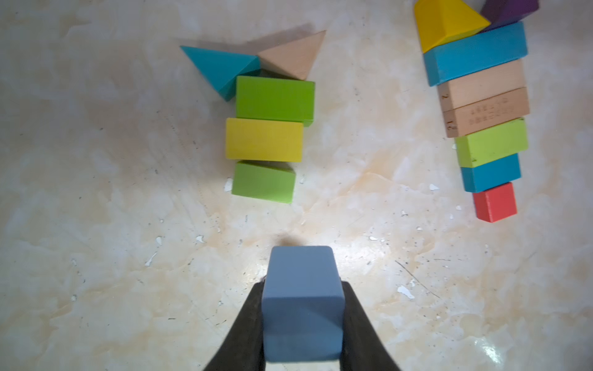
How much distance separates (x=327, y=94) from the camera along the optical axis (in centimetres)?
19.0

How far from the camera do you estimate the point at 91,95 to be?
171 mm

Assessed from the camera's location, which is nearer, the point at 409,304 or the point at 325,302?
the point at 325,302

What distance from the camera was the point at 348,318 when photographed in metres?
0.072

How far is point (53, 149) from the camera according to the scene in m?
0.172

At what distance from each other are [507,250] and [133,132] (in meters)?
0.387

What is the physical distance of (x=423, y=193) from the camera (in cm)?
20.8

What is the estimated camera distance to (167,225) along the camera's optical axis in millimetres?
187

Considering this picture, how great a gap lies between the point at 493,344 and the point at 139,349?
14.62 inches

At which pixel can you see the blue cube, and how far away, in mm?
(302, 273), 86 mm

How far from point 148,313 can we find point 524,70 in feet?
1.402

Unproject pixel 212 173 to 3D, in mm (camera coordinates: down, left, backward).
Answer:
(-4, 77, -187)

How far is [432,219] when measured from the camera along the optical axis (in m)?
0.211

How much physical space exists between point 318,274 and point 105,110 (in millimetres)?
212

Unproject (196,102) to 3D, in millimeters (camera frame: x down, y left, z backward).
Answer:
(-62, 89, -180)

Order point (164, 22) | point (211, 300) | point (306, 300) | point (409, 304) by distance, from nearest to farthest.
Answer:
point (306, 300), point (164, 22), point (211, 300), point (409, 304)

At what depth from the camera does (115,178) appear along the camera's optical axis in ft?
0.587

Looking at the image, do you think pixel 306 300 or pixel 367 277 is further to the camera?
pixel 367 277
